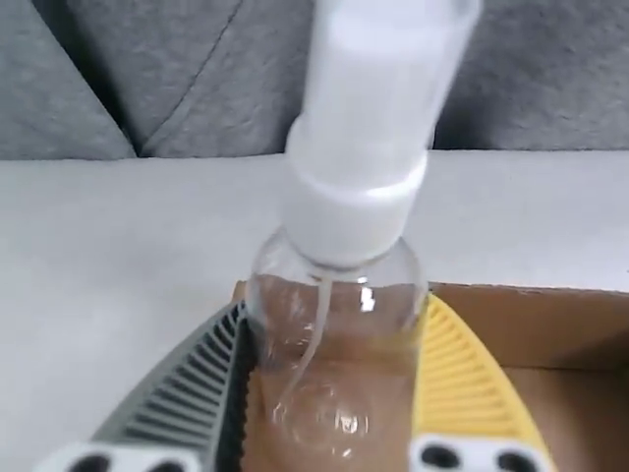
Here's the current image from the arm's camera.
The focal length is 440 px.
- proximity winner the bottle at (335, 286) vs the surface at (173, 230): The bottle at (335, 286)
